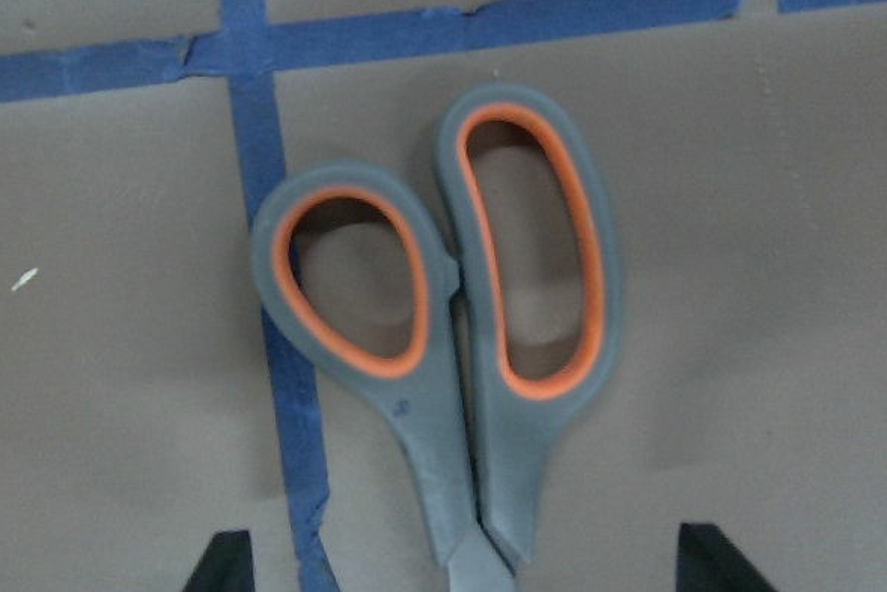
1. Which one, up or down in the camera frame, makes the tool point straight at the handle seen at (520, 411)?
Up.
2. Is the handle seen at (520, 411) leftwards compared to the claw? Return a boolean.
False
